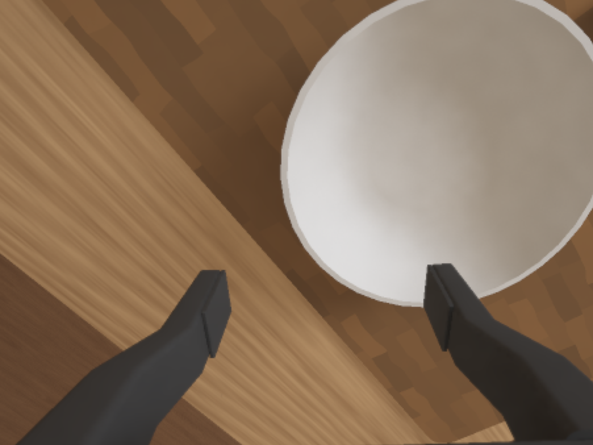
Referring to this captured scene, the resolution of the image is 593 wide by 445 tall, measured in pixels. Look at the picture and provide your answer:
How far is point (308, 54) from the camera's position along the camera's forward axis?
16.6cm

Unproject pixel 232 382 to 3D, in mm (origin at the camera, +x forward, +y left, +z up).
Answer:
(272, 45, -118)

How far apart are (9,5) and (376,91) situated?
170mm

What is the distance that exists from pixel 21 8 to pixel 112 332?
0.191 m

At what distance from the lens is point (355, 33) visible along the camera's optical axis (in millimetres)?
131

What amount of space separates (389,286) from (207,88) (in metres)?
0.137

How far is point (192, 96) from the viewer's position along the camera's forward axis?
0.590 feet

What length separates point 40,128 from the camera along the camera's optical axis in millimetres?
195

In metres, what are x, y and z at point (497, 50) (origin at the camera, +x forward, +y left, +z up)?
(0.146, -0.088, 0.075)

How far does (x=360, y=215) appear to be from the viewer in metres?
0.193

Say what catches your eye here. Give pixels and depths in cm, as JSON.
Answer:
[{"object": "bowl", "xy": [449, 142], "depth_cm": 17.5}]

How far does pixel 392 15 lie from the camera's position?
0.128 metres

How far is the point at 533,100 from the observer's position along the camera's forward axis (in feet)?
0.508

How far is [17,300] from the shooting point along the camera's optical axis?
3.816 ft
